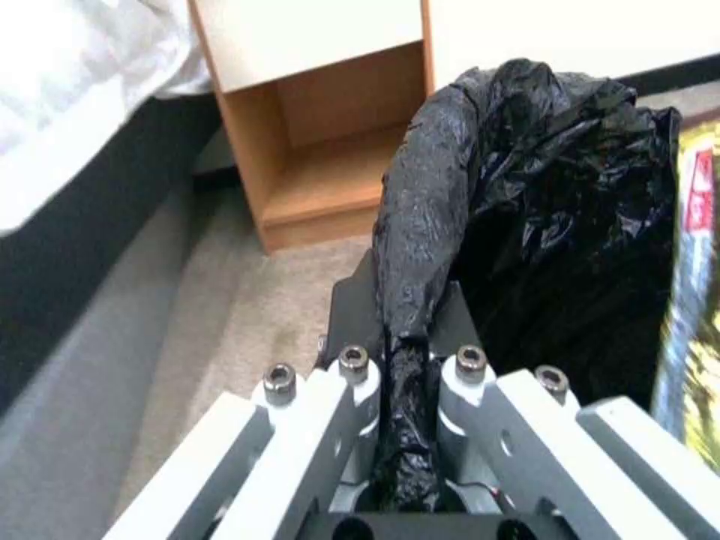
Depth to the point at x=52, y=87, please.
14.6 inches
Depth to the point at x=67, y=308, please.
17.3 inches
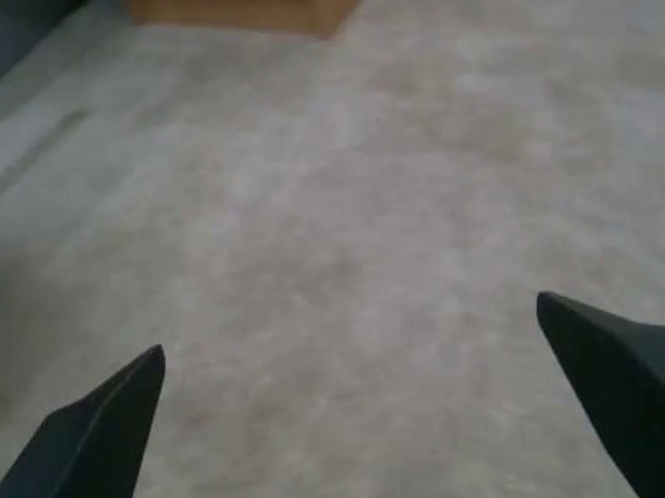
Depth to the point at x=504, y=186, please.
16.2 inches
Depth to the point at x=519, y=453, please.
10.9 inches
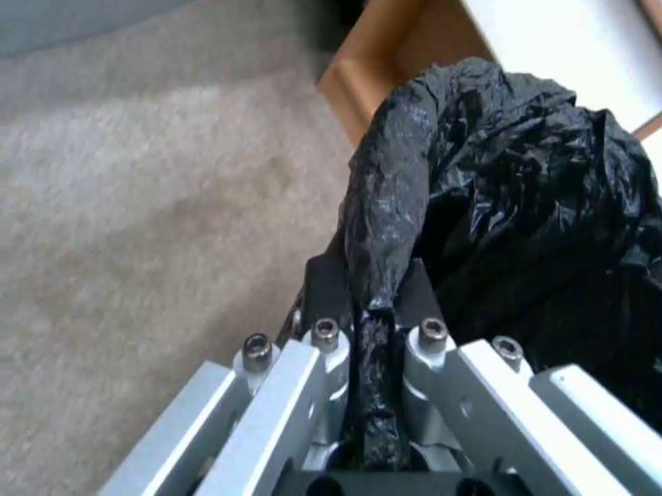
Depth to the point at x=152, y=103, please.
16.2 inches
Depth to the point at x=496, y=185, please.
7.1 inches
